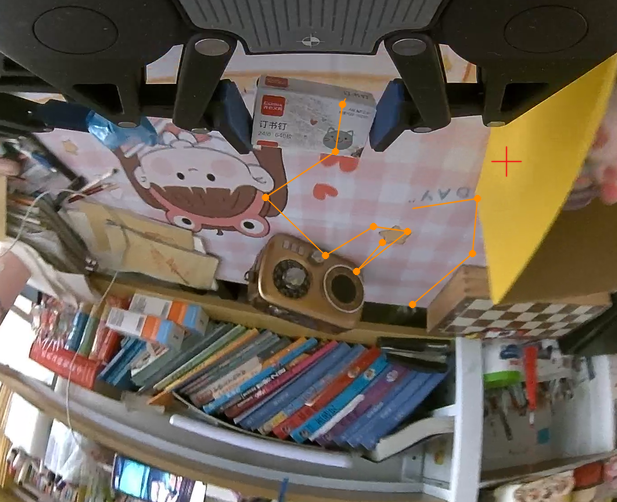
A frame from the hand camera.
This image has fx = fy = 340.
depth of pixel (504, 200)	20.6 cm
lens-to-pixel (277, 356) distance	57.0 cm
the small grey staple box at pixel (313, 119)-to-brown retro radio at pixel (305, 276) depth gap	25.3 cm
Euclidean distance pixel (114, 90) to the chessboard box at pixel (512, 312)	47.9 cm
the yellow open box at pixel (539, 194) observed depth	14.9 cm
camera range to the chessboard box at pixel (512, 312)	39.4 cm
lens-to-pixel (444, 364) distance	51.8 cm
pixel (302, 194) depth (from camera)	33.4 cm
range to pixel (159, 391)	53.3 cm
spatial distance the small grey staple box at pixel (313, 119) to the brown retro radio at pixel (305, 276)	26.5 cm
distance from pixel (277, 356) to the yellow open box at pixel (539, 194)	50.5 cm
